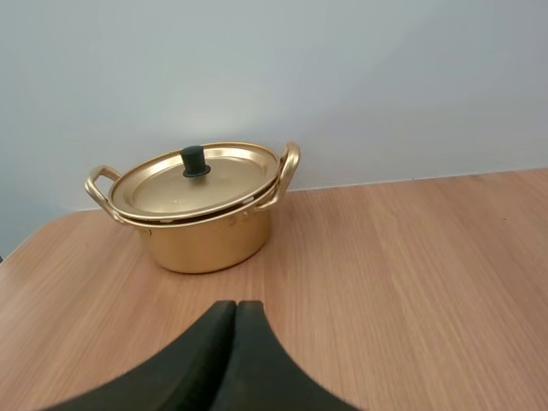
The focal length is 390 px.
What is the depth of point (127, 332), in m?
0.318
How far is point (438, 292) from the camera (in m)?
0.311
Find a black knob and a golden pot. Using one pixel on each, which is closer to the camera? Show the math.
Black knob: at (194, 160), depth: about 36.1 cm
Golden pot: at (202, 217), depth: about 32.5 cm
Depths: 32.5 < 36.1
Closer to the camera: golden pot
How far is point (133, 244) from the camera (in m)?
0.435
